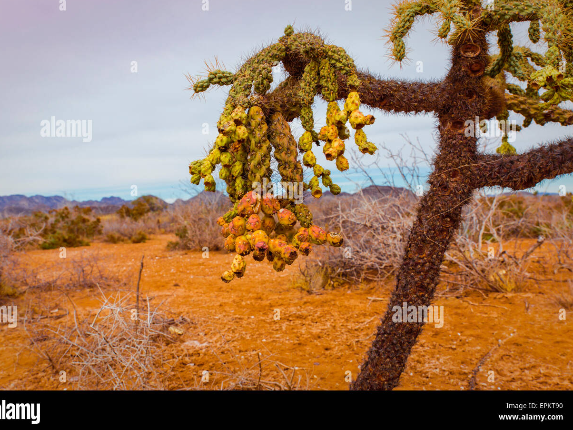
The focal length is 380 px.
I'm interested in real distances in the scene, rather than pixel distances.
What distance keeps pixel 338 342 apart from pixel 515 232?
823 cm

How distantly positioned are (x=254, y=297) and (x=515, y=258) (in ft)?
13.3

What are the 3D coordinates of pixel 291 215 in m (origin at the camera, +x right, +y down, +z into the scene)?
(0.02, 0.00, 1.44)

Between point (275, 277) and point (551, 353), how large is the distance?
15.2 feet

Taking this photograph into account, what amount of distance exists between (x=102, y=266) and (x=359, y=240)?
17.2 ft

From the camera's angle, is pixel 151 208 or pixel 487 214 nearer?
pixel 487 214

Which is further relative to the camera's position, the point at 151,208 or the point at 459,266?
the point at 151,208

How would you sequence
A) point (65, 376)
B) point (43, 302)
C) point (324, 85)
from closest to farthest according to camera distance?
point (324, 85) < point (65, 376) < point (43, 302)

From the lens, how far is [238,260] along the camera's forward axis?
1325mm

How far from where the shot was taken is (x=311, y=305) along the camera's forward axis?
5746 mm

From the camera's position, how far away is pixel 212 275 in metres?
7.77

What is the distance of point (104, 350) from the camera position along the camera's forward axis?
3.55 meters

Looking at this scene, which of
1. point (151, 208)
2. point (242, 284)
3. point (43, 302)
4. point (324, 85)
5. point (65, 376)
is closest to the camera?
point (324, 85)

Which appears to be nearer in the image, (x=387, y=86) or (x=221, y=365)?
(x=387, y=86)

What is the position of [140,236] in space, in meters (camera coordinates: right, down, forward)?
(-5.19, 0.76, 13.46)

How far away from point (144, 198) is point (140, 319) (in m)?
16.4

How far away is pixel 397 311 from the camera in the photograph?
2387mm

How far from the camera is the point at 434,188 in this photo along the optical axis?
7.61 feet

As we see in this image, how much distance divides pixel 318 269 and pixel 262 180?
17.1 ft

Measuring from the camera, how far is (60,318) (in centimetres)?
520

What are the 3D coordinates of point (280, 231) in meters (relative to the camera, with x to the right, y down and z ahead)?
(-0.02, 0.06, 1.49)

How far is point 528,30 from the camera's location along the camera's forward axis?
81.1 inches
